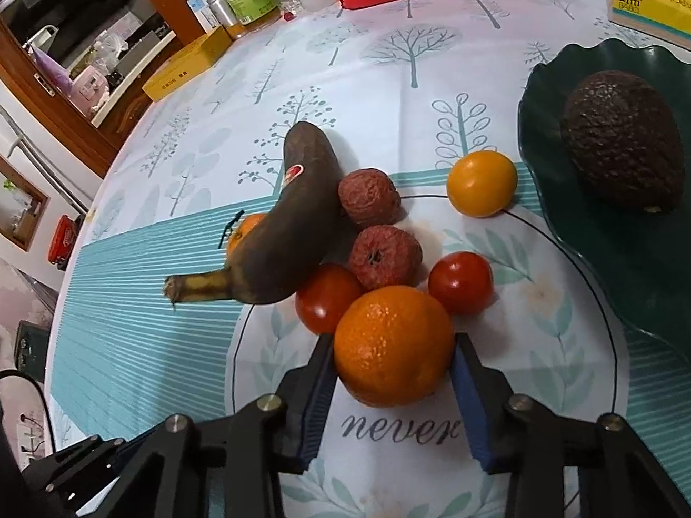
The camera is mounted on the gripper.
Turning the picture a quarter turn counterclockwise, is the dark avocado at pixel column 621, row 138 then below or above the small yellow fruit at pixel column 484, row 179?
Above.
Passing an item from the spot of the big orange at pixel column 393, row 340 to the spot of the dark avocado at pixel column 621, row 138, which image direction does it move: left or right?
Right.
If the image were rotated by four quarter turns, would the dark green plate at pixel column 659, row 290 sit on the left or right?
Right.
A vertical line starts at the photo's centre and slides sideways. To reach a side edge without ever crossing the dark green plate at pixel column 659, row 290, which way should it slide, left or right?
Left.
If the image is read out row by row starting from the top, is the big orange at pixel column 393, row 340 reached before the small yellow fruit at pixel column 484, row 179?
No.
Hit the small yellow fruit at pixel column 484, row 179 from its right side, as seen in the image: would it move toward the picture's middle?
Yes.
